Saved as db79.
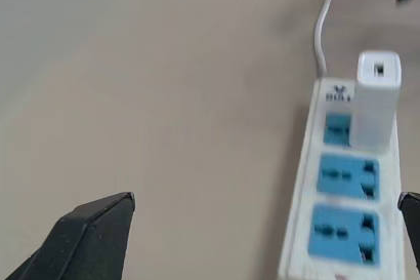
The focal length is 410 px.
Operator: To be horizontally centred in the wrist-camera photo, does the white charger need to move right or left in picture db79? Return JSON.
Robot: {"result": "left"}
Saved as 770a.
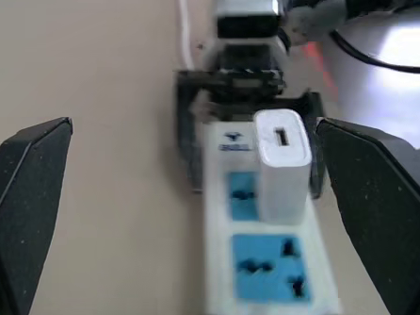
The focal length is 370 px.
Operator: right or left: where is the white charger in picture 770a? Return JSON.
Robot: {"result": "right"}
